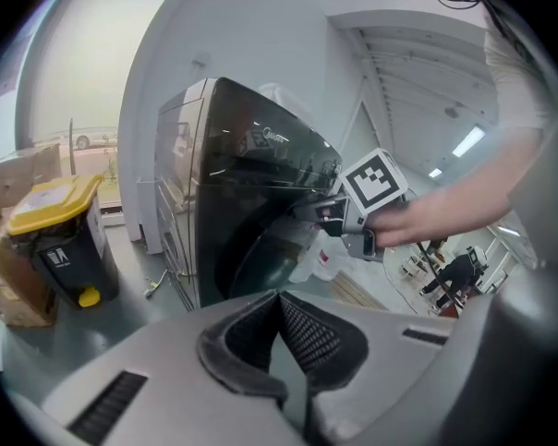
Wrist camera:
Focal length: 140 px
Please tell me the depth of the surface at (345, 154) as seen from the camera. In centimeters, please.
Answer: 251.8 cm
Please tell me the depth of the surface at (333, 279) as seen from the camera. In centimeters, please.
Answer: 136.6 cm
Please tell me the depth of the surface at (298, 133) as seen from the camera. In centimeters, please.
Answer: 24.0 cm
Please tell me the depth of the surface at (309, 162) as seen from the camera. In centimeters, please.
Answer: 31.3 cm
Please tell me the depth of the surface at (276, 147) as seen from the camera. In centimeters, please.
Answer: 21.5 cm
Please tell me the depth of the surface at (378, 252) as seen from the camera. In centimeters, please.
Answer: 19.5 cm
